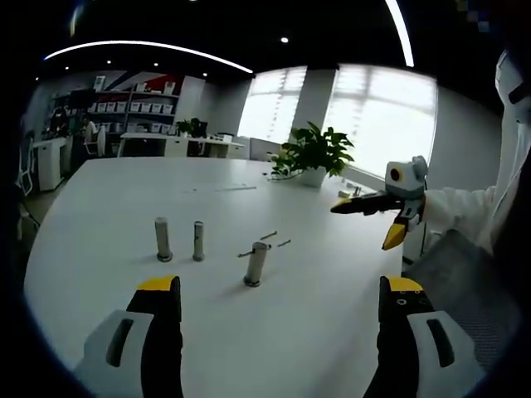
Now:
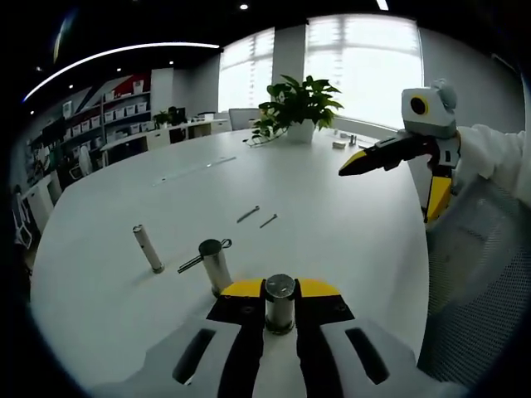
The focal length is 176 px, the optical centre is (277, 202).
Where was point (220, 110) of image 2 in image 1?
[239, 134]
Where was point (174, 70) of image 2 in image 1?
[206, 82]
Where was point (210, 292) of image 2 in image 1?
[241, 281]
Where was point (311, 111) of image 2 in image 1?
[326, 160]
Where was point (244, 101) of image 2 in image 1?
[264, 132]
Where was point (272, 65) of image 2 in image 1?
[297, 103]
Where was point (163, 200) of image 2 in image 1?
[197, 207]
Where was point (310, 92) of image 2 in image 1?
[329, 141]
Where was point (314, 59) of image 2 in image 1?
[337, 105]
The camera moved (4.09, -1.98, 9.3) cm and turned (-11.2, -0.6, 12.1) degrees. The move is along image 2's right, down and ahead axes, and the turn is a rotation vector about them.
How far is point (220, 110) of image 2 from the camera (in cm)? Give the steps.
Same point in image 1: (239, 134)
Lens distortion: too large to triangulate
Estimated depth ~ 373.5 cm
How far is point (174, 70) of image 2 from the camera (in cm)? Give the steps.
Same point in image 1: (206, 82)
Lens distortion: too large to triangulate
Estimated depth ~ 345.9 cm
